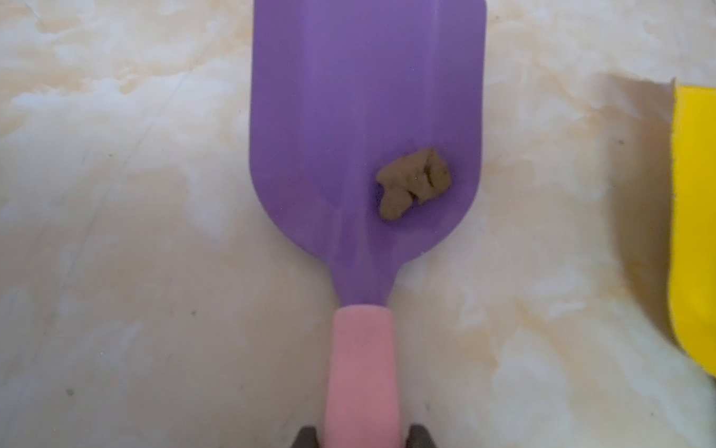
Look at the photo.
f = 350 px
how far away is the purple square-bladed hand trowel at pixel (366,96) from the camera in this shot
Give it in centimeters. Number only.
11.6
How far from the camera would you say pixel (42,102) is? Give it in centimeters. Number only.
12.2
How do pixel (518,151) and pixel (245,406) compare, which is closer to the camera?
pixel (245,406)
Can you tell how far pixel (172,369) is from the camera? Give it in centimeters. Number only.
10.0
Length of the straight line joining pixel (518,151) and the purple square-bladed hand trowel at pixel (366,96)? Give it in centimeters. Number only.
5.8
